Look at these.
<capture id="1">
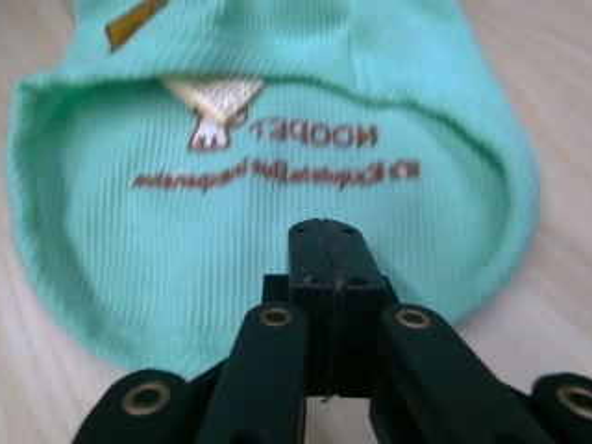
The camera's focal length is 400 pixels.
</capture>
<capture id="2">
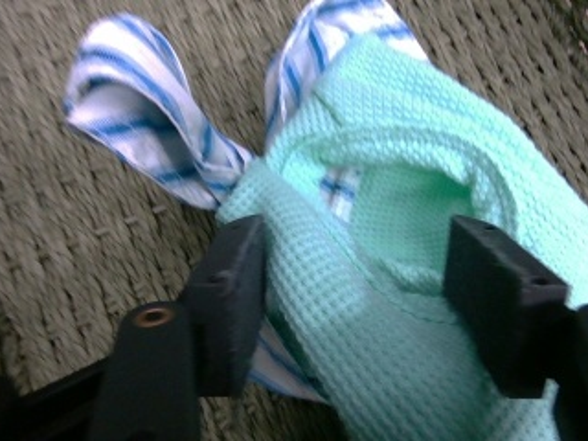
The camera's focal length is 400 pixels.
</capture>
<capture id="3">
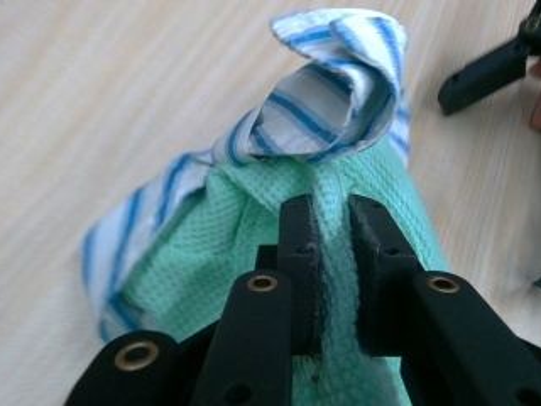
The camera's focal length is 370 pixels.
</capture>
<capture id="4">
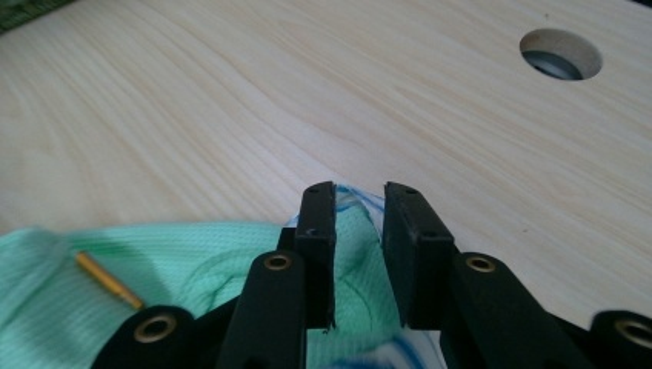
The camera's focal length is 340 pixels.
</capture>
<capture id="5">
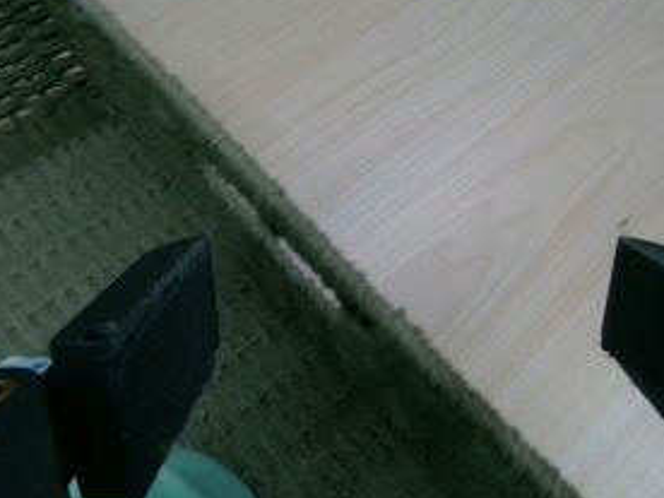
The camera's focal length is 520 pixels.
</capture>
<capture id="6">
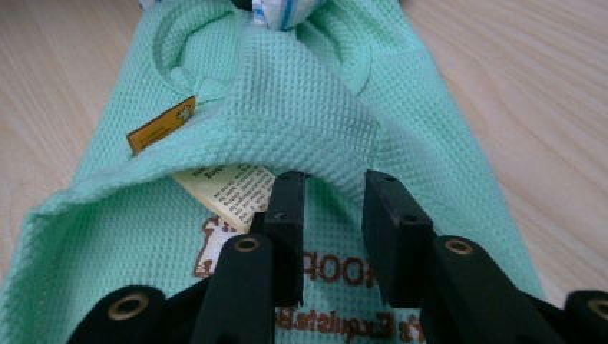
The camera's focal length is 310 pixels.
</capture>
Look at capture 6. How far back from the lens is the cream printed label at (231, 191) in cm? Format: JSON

{"value_cm": 10.3}

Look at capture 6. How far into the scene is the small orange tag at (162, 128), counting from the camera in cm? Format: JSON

{"value_cm": 11.5}

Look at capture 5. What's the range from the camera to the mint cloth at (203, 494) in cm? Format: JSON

{"value_cm": 20.0}

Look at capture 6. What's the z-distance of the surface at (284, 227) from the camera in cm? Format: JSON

{"value_cm": 6.6}

